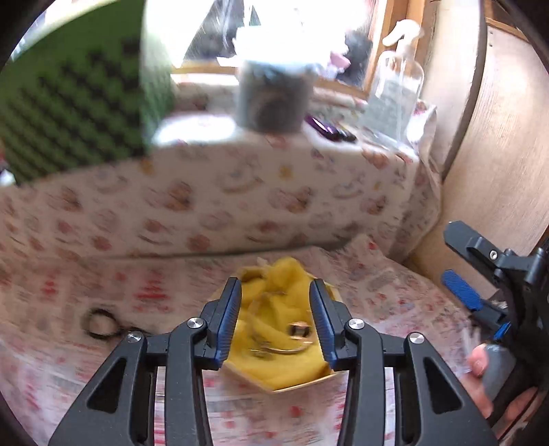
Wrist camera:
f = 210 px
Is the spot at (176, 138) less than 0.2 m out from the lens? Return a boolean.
true

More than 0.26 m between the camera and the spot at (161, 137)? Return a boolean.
false

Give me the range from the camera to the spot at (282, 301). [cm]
19.7 cm

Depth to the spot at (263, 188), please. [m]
0.209 m

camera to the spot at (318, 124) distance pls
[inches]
8.8 in

